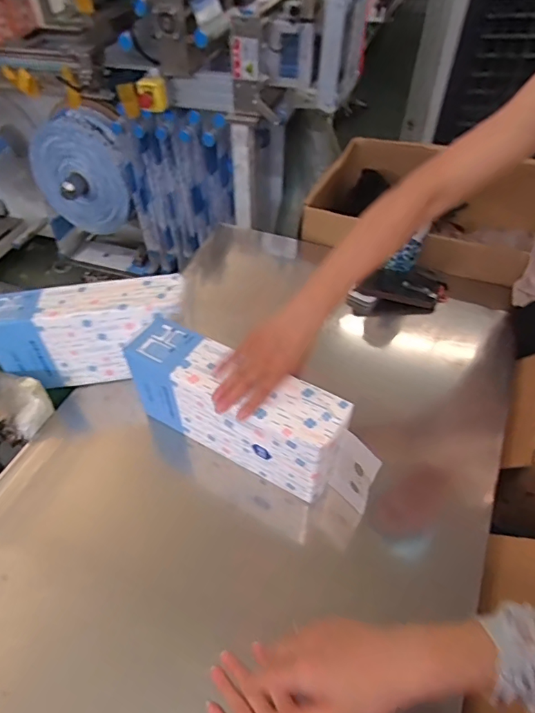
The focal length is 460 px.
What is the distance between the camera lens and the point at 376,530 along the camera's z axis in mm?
1217

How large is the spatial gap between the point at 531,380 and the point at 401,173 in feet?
2.25

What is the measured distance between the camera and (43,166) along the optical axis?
5.591ft

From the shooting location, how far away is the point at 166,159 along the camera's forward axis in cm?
154.9

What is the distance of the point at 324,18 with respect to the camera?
1.16m

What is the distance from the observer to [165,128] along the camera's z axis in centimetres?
146.2

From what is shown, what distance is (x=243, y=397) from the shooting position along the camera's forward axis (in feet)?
1.97

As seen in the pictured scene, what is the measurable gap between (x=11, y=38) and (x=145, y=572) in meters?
1.61

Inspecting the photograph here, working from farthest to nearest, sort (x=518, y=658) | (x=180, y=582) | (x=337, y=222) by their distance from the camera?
(x=337, y=222) → (x=180, y=582) → (x=518, y=658)

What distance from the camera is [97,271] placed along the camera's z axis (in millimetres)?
1979

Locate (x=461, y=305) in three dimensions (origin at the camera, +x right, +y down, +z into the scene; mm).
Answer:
(390, -95, 987)

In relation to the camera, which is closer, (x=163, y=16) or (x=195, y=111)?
(x=163, y=16)

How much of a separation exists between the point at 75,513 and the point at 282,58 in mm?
1179

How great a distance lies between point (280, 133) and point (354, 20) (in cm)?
47.3

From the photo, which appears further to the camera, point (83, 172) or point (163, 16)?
point (83, 172)

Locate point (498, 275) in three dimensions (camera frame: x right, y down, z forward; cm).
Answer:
(48.2, -16.2, 103.3)

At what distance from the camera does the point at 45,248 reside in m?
2.29

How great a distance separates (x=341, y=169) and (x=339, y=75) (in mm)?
229

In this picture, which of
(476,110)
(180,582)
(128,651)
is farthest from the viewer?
(476,110)

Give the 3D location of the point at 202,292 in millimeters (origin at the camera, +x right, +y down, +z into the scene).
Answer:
(-250, -222, 1722)

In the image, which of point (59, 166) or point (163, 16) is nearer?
point (163, 16)

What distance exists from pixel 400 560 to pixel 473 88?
1393 millimetres

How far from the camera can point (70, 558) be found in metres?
0.64
